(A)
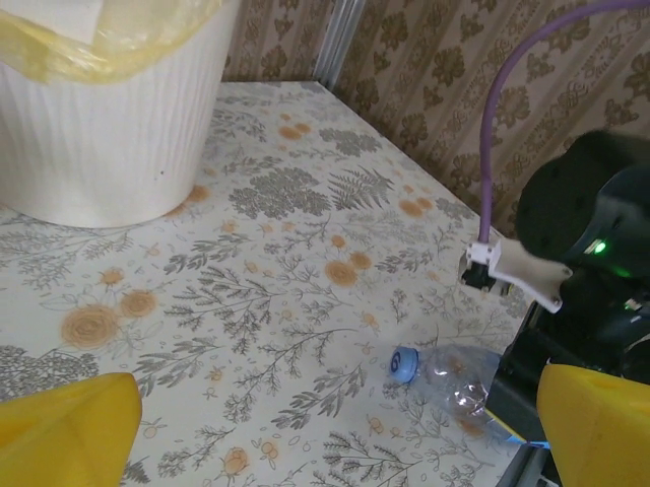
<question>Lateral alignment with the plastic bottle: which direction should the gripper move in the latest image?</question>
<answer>Right</answer>
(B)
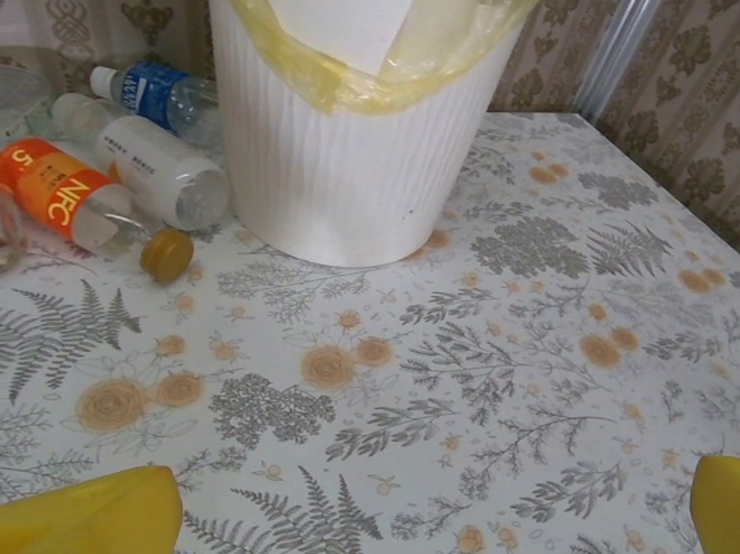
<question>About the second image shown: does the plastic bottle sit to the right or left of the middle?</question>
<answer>Left</answer>
